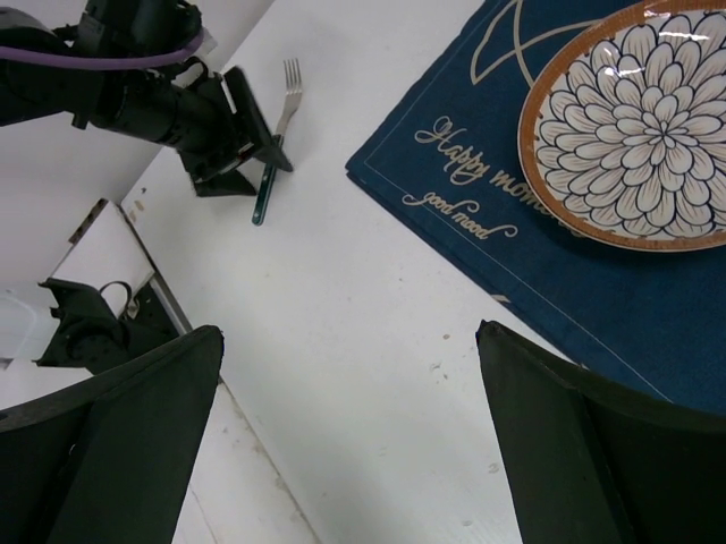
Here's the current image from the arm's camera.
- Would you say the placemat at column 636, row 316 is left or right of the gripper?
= right
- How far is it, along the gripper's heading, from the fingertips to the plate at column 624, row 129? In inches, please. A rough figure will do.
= 9
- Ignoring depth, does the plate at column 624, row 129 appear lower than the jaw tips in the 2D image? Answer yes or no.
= no
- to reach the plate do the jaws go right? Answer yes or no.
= yes
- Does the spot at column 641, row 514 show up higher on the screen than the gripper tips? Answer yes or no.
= no
